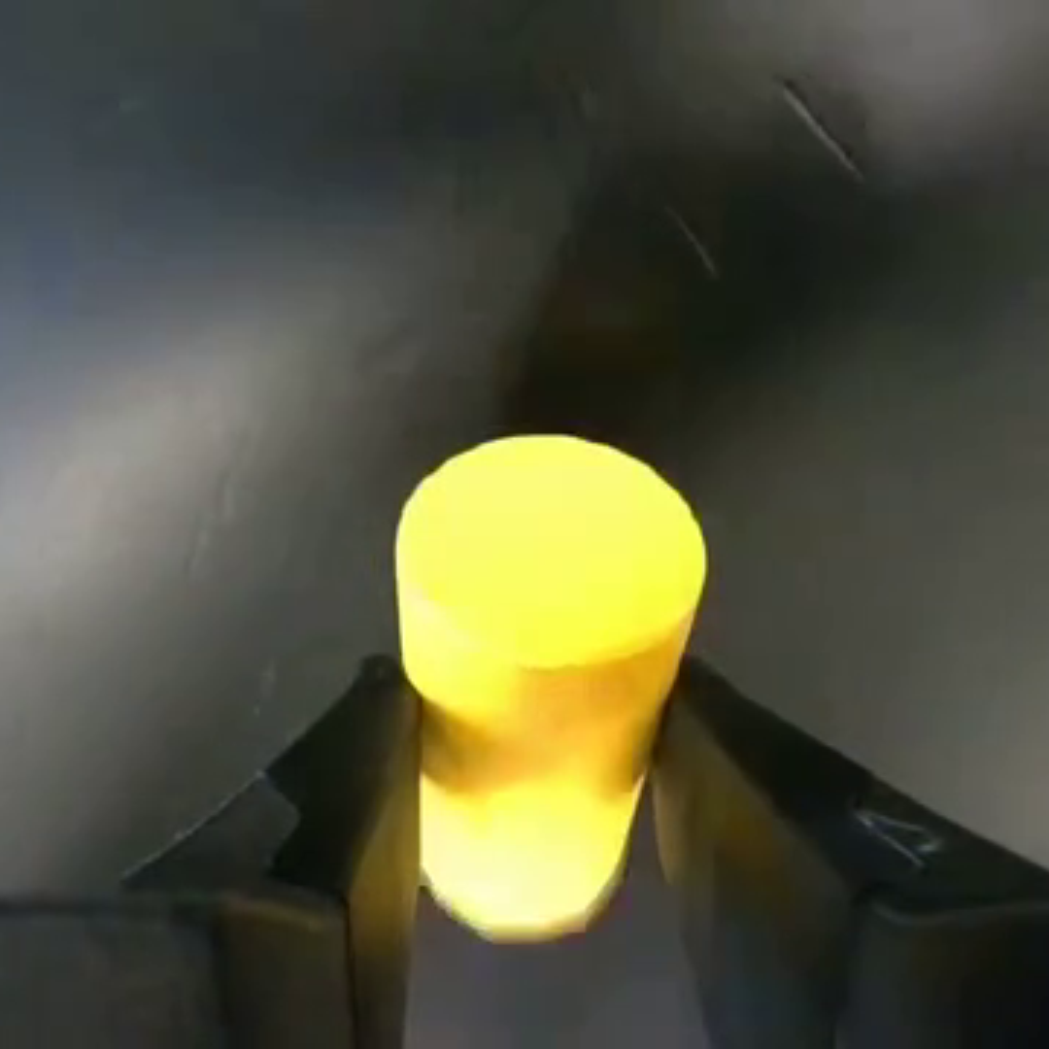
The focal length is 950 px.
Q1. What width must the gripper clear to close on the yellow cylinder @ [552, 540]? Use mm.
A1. around 24 millimetres

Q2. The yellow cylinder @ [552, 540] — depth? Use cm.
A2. around 8.9 centimetres

